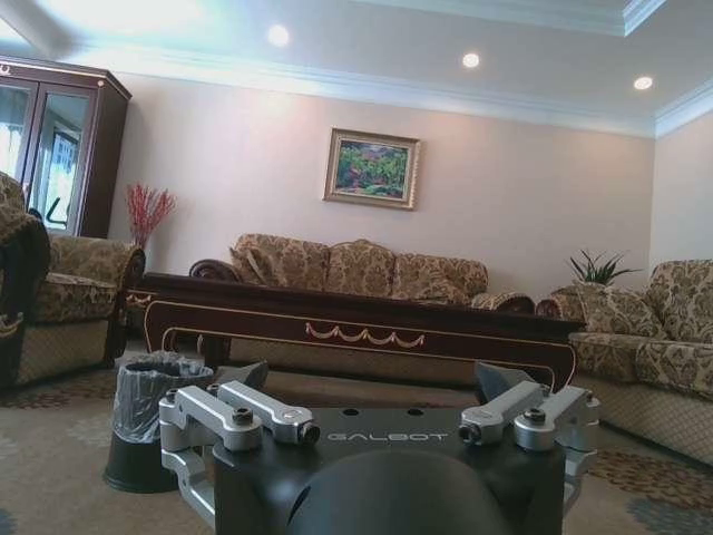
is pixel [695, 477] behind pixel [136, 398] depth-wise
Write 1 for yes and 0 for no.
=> 1
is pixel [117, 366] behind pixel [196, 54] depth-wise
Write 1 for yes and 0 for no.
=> 0
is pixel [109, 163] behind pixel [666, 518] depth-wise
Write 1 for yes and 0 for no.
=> 1
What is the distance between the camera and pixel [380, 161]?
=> 3.81 m.
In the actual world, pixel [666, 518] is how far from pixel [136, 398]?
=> 1.37 m.
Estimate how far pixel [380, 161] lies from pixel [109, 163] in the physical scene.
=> 2.25 m.
